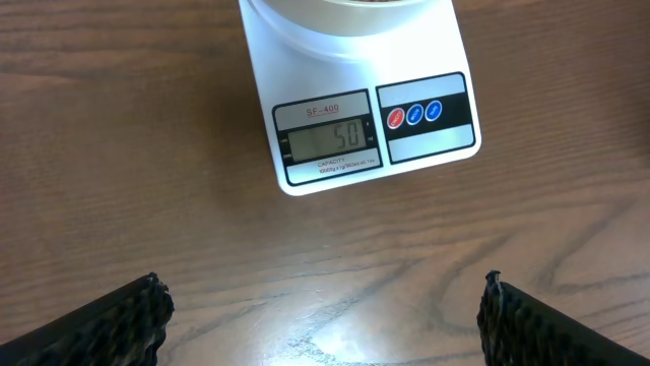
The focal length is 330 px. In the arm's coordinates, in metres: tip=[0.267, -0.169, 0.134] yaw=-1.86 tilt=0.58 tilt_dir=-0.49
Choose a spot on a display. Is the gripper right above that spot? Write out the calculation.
Display: at (337, 137)
Spot straight below the gripper: (299, 252)
Offset right in the picture ≈ 0.022 m
Offset up in the picture ≈ 0.080 m
Picture right, in the arm's axes = (cos(yaw), sin(yaw)) = (cos(-1.86), sin(-1.86)) = (-0.285, -0.958)
Picture up, in the arm's axes = (-sin(yaw), cos(yaw)) = (0.958, -0.285)
Move = offset right × picture right + offset up × picture up = 0.022 × (-0.285, -0.958) + 0.080 × (0.958, -0.285) = (0.070, -0.044) m
Goal = tip + move = (0.267, -0.169) + (0.070, -0.044) = (0.337, -0.213) m
Length of the move = √(0.070² + (-0.044)²) = 0.083 m
Lined up (within 0.02 m)? 0.083 ≥ 0.02, so no
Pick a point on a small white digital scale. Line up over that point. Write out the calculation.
Small white digital scale: at (367, 97)
Spot straight below the gripper: (299, 252)
Offset right in the picture ≈ 0.042 m
Offset up in the picture ≈ 0.107 m
Picture right, in the arm's axes = (cos(yaw), sin(yaw)) = (cos(-1.86), sin(-1.86)) = (-0.285, -0.958)
Picture up, in the arm's axes = (-sin(yaw), cos(yaw)) = (0.958, -0.285)
Move = offset right × picture right + offset up × picture up = 0.042 × (-0.285, -0.958) + 0.107 × (0.958, -0.285) = (0.091, -0.071) m
Goal = tip + move = (0.267, -0.169) + (0.091, -0.071) = (0.358, -0.240) m
Length of the move = √(0.091² + (-0.071)²) = 0.115 m
Lined up before the move (within 0.02 m)? 0.115 ≥ 0.02, so no
